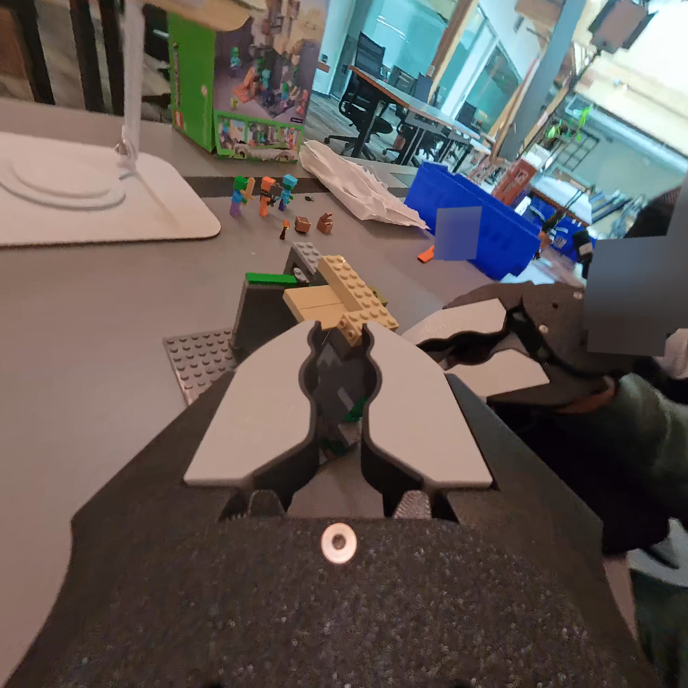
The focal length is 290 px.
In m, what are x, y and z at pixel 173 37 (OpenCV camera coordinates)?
(-0.218, -0.392, 0.370)

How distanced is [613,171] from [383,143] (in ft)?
11.418

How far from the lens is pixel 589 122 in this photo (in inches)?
172.96

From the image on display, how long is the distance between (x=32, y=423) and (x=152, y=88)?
3249 mm

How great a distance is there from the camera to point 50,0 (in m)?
2.596

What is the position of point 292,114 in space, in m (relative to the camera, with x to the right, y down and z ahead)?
(-0.087, -0.386, 0.486)

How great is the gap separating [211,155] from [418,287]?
36.5 centimetres

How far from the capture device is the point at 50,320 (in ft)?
0.605

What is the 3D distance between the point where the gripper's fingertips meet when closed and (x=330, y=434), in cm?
9.6

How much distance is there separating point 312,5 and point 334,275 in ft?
1.603

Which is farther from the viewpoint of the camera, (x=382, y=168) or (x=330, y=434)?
(x=382, y=168)

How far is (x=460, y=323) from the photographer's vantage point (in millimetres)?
201

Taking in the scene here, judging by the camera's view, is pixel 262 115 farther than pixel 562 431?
Yes

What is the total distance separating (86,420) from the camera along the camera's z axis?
158 millimetres

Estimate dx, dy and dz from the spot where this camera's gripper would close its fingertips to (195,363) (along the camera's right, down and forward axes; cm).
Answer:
(-10.4, 2.3, 6.0)

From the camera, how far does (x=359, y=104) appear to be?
10.209ft

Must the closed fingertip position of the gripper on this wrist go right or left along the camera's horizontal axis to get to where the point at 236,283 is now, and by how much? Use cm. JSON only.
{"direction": "left", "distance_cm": 10.2}

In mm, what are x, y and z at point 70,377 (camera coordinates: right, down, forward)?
(-160, 20, 168)

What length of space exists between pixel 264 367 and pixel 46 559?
13.2cm

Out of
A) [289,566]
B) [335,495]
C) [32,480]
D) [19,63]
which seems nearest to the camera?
[289,566]

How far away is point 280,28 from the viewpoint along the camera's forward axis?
1.278 ft

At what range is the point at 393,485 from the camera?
0.070 m

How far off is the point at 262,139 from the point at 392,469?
558mm

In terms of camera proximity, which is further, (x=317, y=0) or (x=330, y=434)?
(x=317, y=0)

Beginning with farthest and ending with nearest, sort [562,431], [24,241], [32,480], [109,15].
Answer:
[109,15]
[562,431]
[24,241]
[32,480]

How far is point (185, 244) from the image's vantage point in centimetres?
28.1

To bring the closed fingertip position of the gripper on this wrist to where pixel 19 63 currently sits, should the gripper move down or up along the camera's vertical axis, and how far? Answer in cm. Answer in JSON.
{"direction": "up", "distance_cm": 152.9}
